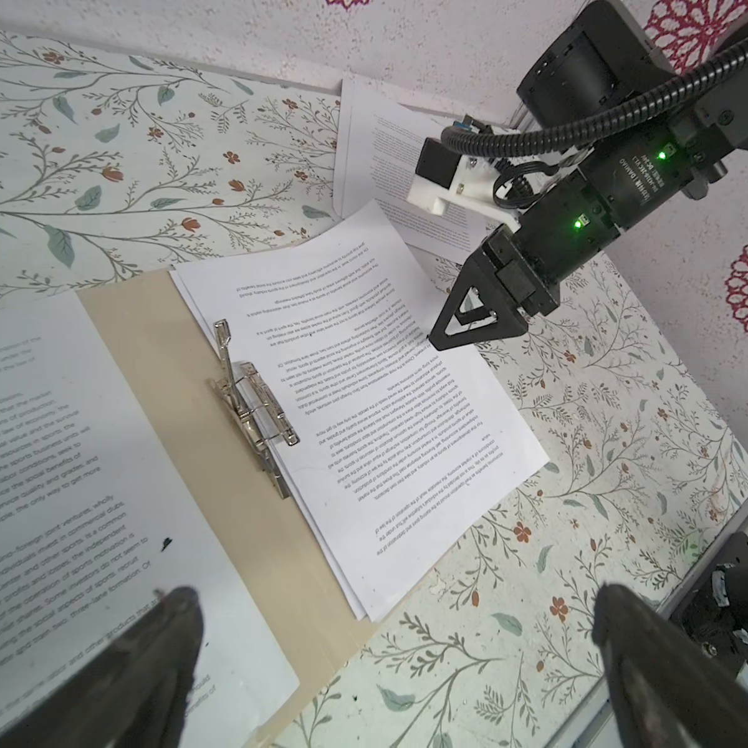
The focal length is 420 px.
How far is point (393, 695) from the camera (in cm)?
27.8
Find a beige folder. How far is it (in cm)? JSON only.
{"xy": [139, 313], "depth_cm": 31.8}
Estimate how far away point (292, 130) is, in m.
0.509
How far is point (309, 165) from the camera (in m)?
0.494
